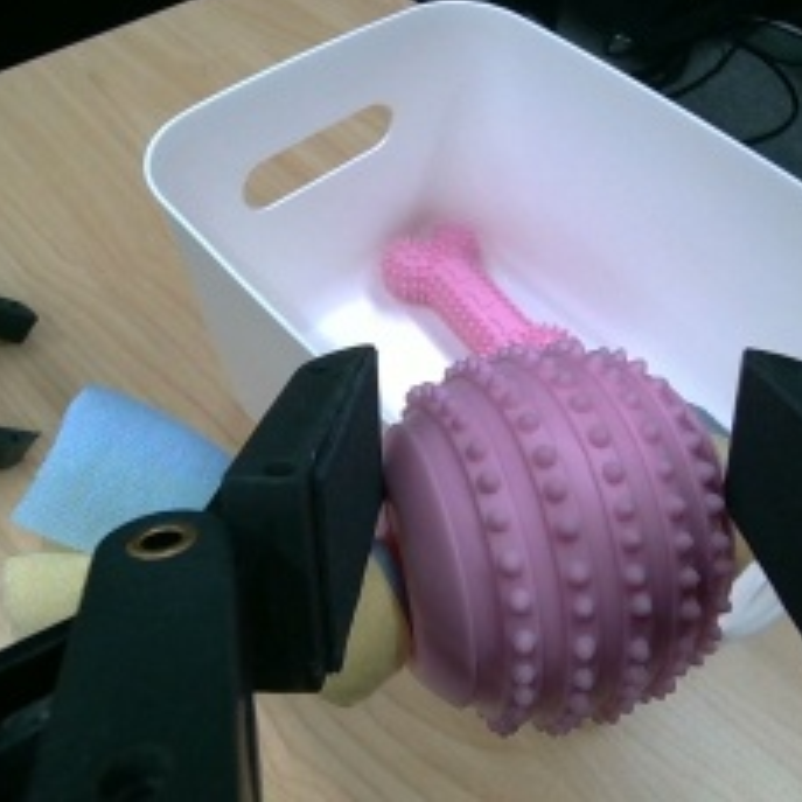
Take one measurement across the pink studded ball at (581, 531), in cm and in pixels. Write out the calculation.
Real size ≈ 4.3 cm
Edges: (400, 563), (721, 508)
Size in pixels = √((721 − 400)² + (563 − 508)²) = 326 px
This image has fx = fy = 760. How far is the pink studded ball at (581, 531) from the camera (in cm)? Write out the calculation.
Depth = focal length × real size ÷ size in pixels = 760 × 4.3 ÷ 326 = 10.0 cm
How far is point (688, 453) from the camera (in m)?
0.104
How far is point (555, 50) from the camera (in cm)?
32.4
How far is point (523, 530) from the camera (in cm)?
9.3
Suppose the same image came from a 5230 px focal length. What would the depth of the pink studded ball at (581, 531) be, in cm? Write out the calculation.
Depth = focal length × real size ÷ size in pixels = 5230 × 4.3 ÷ 326 = 69.0 cm
